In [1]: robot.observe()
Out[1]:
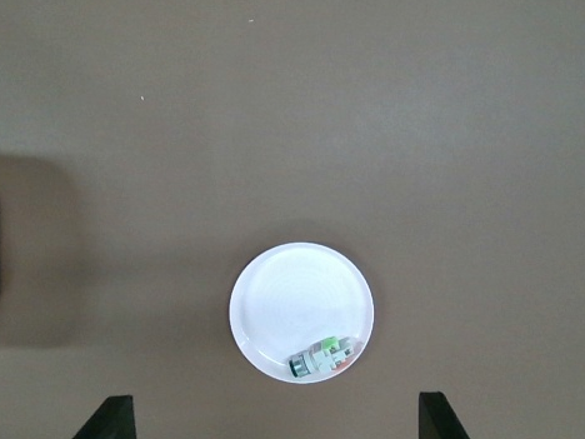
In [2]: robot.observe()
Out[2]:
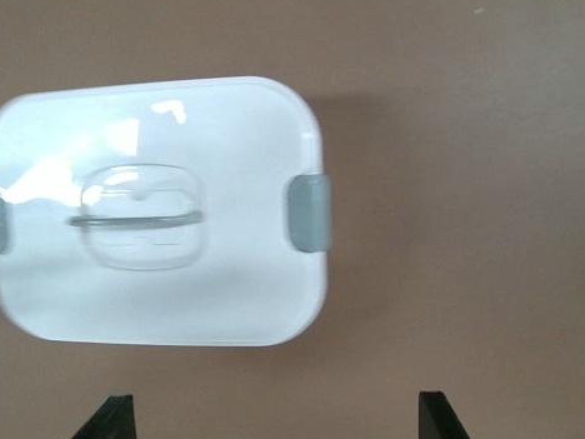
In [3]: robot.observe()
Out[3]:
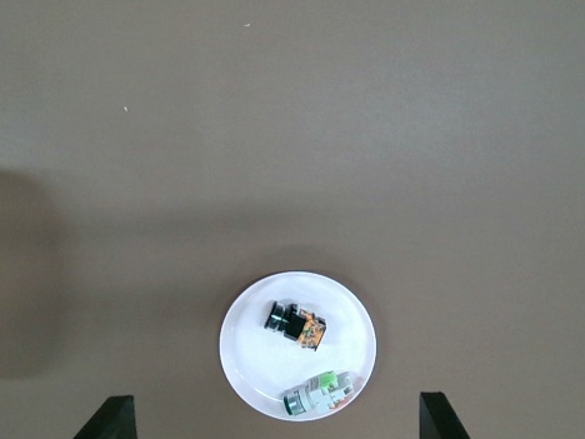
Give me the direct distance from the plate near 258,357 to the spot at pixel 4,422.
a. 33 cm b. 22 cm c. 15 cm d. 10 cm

a.

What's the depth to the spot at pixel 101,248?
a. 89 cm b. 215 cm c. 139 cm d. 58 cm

d.

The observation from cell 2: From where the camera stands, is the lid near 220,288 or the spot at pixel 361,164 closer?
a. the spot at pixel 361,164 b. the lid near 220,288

b.

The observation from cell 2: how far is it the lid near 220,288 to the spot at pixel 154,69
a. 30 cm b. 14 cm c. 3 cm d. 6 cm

a.

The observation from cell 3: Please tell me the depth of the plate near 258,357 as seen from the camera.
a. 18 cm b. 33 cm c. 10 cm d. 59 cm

d.

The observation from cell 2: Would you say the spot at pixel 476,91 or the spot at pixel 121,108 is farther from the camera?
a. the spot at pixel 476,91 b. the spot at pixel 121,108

a.

